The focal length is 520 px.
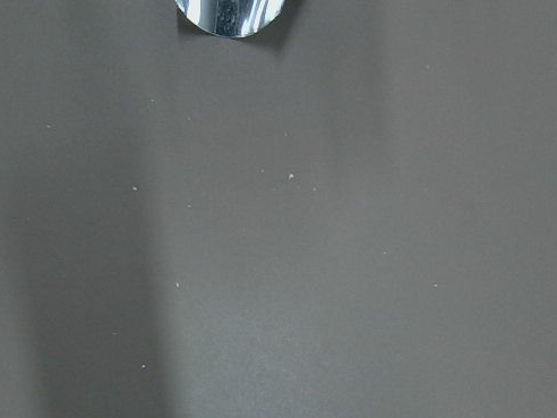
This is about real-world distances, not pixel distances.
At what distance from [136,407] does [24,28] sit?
0.851 feet

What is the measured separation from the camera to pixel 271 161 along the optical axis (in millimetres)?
345

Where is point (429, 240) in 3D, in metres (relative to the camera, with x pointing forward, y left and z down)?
(0.356, -0.101, 0.021)

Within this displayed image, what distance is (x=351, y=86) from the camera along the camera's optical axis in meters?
0.35

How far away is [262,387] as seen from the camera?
13.88 inches

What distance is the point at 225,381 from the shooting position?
1.150ft

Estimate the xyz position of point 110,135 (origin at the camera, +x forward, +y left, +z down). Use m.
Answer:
(0.337, 0.110, -0.048)

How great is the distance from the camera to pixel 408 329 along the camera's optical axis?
1.173 ft

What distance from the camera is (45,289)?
33.9cm

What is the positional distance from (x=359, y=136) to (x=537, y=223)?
13.3 cm

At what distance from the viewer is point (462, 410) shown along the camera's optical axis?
363 millimetres

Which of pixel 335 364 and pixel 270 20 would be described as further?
pixel 335 364

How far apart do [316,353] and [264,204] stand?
0.11 metres

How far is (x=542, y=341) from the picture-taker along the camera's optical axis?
0.36 meters

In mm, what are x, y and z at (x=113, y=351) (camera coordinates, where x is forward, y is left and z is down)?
(344, 110, 96)

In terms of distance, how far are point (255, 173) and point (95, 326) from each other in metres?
0.15

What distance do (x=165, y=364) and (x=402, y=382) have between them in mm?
161

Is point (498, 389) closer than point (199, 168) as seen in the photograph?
No

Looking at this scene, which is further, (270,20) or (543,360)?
(543,360)

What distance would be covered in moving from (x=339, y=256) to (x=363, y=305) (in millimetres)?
37

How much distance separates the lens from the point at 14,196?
33.4 centimetres
